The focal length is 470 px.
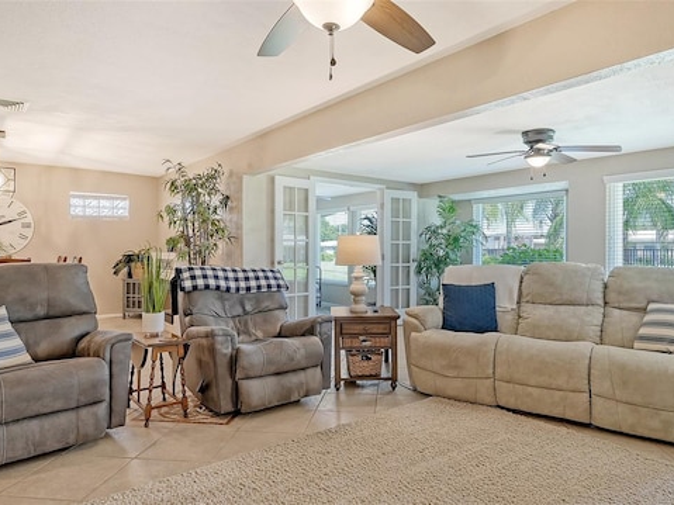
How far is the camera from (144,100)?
3.90 metres

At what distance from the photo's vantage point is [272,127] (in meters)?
4.81

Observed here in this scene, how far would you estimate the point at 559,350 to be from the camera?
3.09m

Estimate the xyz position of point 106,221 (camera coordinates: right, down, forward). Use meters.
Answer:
(-3.54, -0.48, 7.42)

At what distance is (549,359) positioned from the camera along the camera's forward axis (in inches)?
121

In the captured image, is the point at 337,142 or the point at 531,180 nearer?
the point at 337,142

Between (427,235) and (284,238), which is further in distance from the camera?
(427,235)

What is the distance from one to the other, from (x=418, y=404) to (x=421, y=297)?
397 cm

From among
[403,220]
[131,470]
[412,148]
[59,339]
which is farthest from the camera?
[403,220]

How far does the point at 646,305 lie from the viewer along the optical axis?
333 cm

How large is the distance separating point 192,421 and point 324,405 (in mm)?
907

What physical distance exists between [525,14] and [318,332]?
247cm

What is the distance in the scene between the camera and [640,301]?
3.37 m

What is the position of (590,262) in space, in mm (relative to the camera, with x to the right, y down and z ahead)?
(3016, 117, 5530)

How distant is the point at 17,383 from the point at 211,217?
350 cm

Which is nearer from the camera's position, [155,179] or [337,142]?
[337,142]

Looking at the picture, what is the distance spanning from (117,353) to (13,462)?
71 cm

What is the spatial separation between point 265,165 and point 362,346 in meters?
2.29

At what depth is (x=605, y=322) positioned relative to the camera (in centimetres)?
348

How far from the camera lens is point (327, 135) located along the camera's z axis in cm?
411

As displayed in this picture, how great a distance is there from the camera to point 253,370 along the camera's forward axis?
3.17 m

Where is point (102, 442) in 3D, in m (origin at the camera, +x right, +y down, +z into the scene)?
(-1.37, 1.11, 2.82)

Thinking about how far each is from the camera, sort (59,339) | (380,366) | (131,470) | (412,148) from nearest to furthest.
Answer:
1. (131,470)
2. (59,339)
3. (380,366)
4. (412,148)
